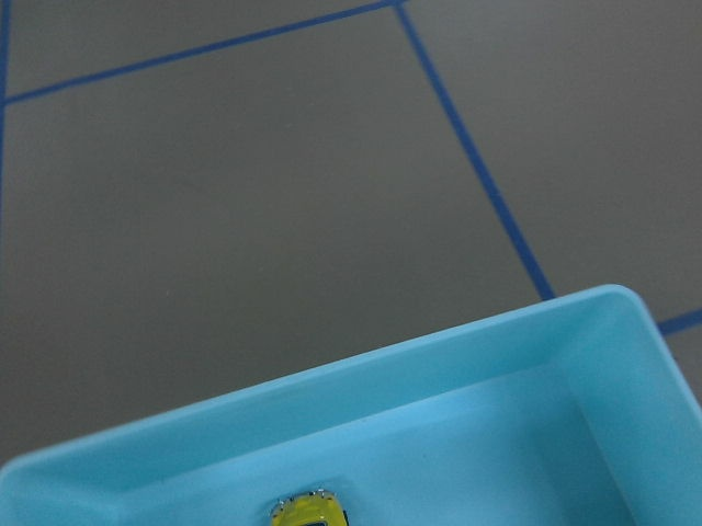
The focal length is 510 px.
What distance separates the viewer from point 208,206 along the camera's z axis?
406mm

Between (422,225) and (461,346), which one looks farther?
(422,225)

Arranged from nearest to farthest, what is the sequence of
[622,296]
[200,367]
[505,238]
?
[622,296]
[200,367]
[505,238]

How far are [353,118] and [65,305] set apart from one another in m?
0.272

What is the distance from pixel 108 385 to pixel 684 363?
38.5cm

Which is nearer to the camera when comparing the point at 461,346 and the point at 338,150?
the point at 461,346

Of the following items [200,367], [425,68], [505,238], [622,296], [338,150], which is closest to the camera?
[622,296]

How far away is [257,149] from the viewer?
1.406 feet

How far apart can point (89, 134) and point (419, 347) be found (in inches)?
14.49

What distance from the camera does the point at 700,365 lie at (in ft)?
1.077

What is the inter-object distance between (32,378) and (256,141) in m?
0.246

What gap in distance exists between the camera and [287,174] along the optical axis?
16.35 inches

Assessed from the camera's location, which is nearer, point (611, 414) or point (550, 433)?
point (611, 414)

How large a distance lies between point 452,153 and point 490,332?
201 mm

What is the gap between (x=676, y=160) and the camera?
397mm

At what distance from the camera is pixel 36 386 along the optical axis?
1.141 feet

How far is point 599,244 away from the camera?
36.9 centimetres

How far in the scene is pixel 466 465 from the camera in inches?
12.16

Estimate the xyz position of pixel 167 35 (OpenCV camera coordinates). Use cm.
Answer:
(-18.3, -22.5, 50.2)

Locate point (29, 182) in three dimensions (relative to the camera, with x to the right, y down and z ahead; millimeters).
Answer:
(-274, -67, 430)

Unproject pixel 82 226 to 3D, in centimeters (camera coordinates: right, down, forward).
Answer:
(-21.5, -2.8, 40.6)

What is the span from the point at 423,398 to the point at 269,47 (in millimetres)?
356

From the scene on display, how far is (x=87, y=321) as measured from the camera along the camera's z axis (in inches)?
14.48
